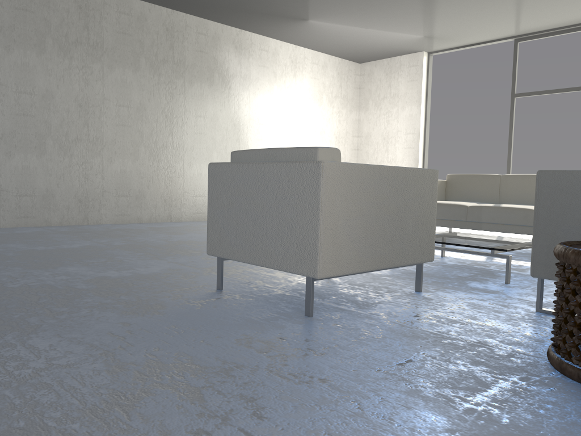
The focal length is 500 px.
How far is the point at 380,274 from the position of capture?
9.51ft

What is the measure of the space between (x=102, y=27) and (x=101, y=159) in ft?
4.60

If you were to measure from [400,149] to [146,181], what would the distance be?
390cm

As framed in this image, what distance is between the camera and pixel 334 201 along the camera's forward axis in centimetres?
189

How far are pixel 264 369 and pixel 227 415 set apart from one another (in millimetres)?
287

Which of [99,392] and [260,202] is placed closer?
[99,392]

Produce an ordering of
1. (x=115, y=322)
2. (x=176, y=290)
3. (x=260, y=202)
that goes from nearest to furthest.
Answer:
(x=115, y=322) → (x=260, y=202) → (x=176, y=290)

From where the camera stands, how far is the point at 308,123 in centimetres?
755

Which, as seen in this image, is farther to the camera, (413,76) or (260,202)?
(413,76)

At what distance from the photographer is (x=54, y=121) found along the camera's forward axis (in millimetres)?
5097

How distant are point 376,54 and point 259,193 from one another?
6.22 m

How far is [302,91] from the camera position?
741cm

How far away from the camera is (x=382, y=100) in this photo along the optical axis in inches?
313

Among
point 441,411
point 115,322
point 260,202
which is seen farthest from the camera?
point 260,202

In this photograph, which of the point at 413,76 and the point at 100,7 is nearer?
the point at 100,7

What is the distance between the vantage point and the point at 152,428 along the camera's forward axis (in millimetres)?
1027

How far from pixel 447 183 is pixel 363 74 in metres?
3.63

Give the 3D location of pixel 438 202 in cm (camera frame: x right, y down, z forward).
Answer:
(136, -14, 462)

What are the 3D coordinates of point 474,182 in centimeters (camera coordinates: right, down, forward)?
(182, -35, 498)

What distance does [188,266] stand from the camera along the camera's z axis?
9.76ft

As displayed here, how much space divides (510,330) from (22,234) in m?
4.03

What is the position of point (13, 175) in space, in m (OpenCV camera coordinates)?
(-2.68, -0.41, 4.88)

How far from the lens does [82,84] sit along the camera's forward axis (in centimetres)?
526
